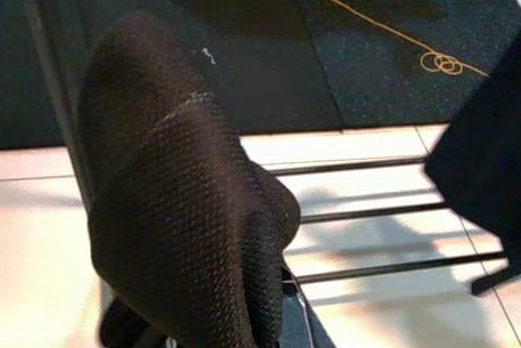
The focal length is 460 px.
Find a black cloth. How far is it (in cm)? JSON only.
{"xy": [192, 224], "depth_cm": 6.5}
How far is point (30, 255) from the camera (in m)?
0.802
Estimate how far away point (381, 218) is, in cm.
90.1
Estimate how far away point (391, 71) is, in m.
1.152
